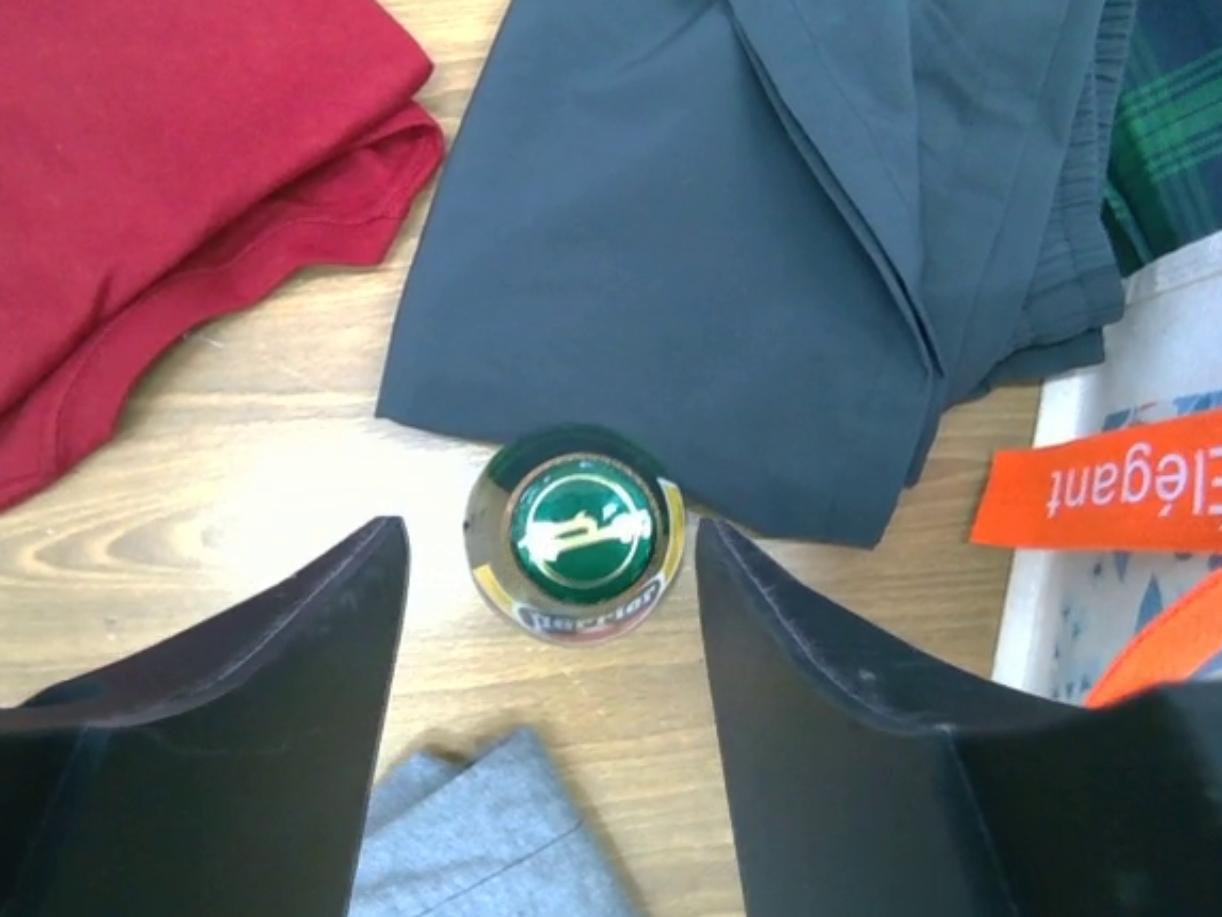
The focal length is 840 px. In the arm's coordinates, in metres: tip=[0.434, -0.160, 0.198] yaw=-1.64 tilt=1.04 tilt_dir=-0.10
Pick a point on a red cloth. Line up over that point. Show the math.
Red cloth: pixel (161, 116)
Where the gripper would land: (550, 539)
Error right in the image ≈ -0.151 m
Error up in the image ≈ 0.170 m
Image right, in the arm's axes = (cos(yaw), sin(yaw)) = (cos(-1.64), sin(-1.64)) = (-0.069, -0.998)
Image up, in the arm's axes = (-sin(yaw), cos(yaw)) = (0.998, -0.069)
Move = error right * image right + error up * image up = -0.151 * (-0.069, -0.998) + 0.170 * (0.998, -0.069) = (0.180, 0.139) m
Goal = tip + move = (0.434, -0.160) + (0.180, 0.139) = (0.614, -0.021) m
Length of the move = sqrt(0.180^2 + 0.139^2) = 0.227 m
Lined up already (within 0.02 m)? 0.227 >= 0.02, so no
